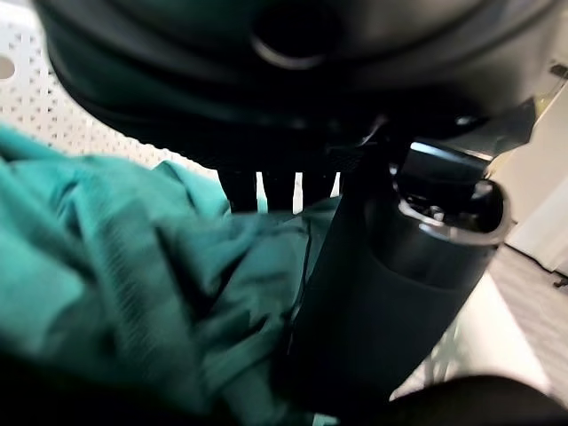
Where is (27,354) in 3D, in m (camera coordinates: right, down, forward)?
(-0.090, 0.044, 0.088)

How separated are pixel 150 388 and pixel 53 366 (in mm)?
34

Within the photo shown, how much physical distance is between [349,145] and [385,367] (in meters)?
0.057

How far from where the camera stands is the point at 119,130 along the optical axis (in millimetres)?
62

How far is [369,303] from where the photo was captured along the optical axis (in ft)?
0.207

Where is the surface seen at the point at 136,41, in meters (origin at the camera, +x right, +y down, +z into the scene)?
(-0.024, -0.028, 0.041)

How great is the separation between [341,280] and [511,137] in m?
0.051

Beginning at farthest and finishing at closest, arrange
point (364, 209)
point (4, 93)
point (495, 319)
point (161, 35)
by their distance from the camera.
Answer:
point (4, 93) > point (495, 319) > point (364, 209) > point (161, 35)

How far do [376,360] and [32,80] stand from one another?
28.3 cm

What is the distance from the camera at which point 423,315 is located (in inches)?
2.41

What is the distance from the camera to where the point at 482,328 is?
0.081m

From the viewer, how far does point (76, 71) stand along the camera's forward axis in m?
0.048

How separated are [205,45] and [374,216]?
0.143 feet

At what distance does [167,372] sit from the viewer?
0.287 ft

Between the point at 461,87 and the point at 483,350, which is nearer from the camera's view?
the point at 461,87

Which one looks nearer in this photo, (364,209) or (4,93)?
(364,209)

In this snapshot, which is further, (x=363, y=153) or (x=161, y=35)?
(x=363, y=153)

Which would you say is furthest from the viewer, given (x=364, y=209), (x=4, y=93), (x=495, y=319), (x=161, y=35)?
(x=4, y=93)

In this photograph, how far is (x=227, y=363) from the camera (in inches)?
3.45

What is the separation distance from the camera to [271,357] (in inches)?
3.50

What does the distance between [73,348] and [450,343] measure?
12.1 cm

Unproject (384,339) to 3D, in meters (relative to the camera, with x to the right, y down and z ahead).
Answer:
(0.022, 0.029, 0.066)

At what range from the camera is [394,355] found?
68 mm
